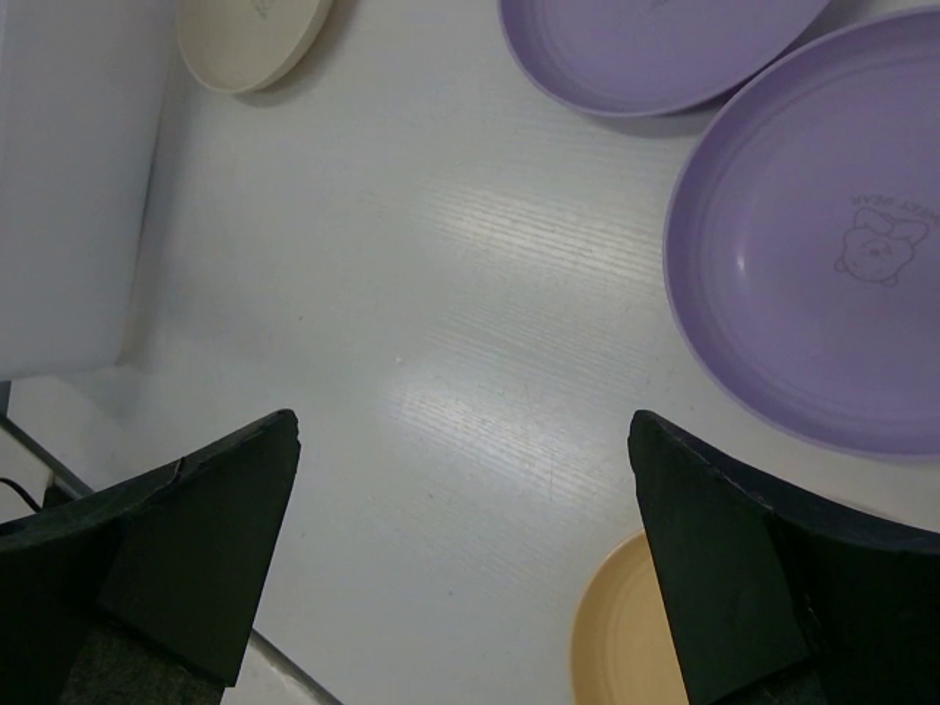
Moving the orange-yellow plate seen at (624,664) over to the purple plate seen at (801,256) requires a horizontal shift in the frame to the right.
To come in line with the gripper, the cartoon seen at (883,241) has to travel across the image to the left.
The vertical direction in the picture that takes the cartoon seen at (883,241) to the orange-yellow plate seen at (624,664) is down.
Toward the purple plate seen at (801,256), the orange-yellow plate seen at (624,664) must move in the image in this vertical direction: up.
